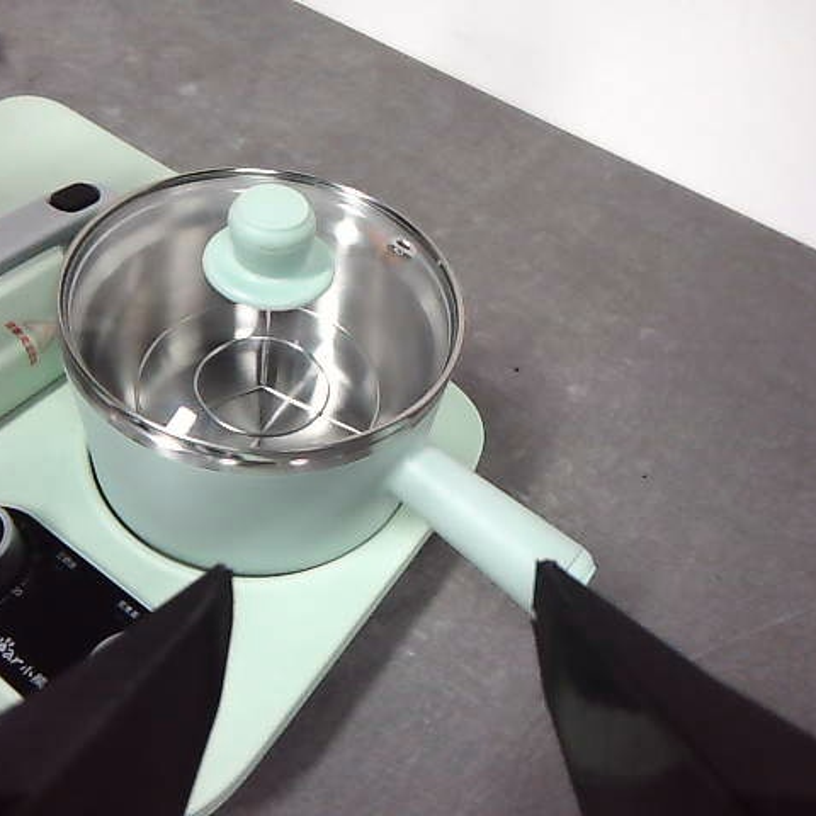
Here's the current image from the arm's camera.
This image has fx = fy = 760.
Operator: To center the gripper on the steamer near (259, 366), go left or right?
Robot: left
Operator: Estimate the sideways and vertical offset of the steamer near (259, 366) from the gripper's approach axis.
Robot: left by 0.054 m, then down by 0.031 m
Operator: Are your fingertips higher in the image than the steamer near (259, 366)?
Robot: no
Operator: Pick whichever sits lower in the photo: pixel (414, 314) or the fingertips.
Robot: the fingertips
